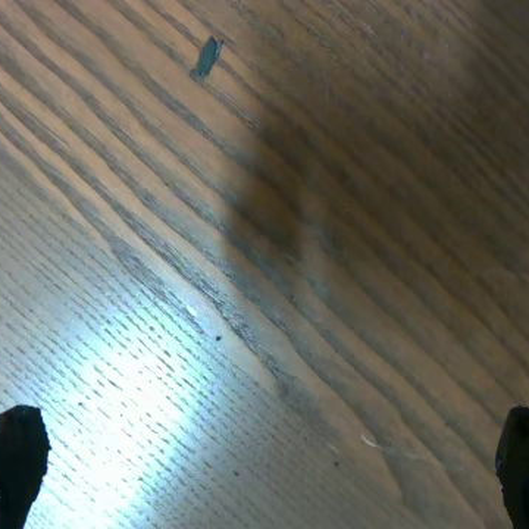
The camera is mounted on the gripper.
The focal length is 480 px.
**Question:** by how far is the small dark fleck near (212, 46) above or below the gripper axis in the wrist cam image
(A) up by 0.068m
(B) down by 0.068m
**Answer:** A

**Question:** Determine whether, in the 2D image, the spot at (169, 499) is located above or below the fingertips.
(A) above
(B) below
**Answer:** B

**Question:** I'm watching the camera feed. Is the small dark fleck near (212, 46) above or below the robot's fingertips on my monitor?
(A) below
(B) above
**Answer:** B

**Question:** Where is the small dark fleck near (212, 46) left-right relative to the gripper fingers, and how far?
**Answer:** Left by 0.017m

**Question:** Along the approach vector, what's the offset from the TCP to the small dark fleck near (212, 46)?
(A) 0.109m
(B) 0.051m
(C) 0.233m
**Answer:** A

